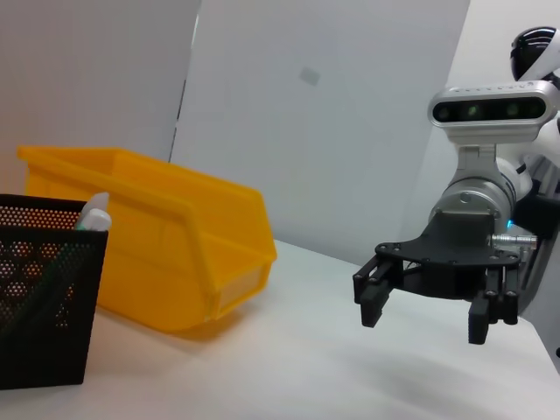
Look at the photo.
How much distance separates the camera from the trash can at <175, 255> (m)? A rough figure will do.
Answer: Its depth is about 0.43 m.
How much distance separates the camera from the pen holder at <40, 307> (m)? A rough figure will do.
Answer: Its depth is about 0.34 m.
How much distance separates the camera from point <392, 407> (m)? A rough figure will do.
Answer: Its depth is about 0.43 m.
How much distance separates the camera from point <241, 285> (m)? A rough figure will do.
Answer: Its depth is about 0.48 m.
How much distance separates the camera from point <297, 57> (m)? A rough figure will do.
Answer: Its depth is about 0.84 m.
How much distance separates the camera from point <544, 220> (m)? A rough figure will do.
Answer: Its depth is about 1.87 m.
